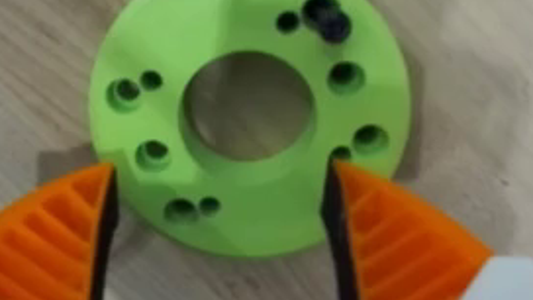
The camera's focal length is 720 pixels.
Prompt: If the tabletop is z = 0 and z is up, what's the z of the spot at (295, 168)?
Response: about 0.7 in

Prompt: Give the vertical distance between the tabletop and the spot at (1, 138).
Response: about 0.0 in

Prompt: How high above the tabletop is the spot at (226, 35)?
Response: about 0.7 in

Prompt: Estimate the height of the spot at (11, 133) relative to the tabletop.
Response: about 0.0 in

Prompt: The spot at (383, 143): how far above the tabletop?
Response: about 0.7 in

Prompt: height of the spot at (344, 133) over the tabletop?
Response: about 0.7 in

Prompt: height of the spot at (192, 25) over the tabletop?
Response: about 0.7 in

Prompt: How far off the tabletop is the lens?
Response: about 8.3 in

